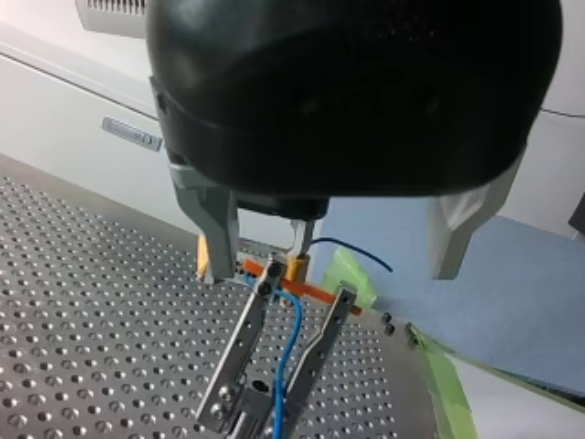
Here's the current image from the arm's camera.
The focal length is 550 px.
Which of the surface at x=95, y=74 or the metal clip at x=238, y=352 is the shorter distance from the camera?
I'd say the metal clip at x=238, y=352.
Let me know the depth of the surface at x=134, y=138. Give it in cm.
About 110.0 centimeters from the camera.
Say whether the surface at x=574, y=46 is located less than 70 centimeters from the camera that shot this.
Nope.
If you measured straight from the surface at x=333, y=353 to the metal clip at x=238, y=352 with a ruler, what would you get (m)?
Approximately 0.348 meters.
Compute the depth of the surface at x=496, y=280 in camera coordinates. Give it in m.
Looks like 0.862 meters.
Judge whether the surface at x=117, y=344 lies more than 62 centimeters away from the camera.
Nope.
